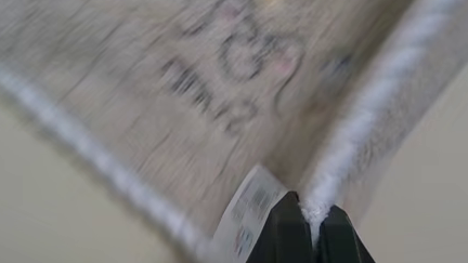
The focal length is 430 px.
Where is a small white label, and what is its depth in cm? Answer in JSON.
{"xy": [247, 212], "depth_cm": 17.1}
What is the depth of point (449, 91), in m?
0.176
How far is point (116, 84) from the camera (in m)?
0.175
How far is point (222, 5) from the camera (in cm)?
17.0
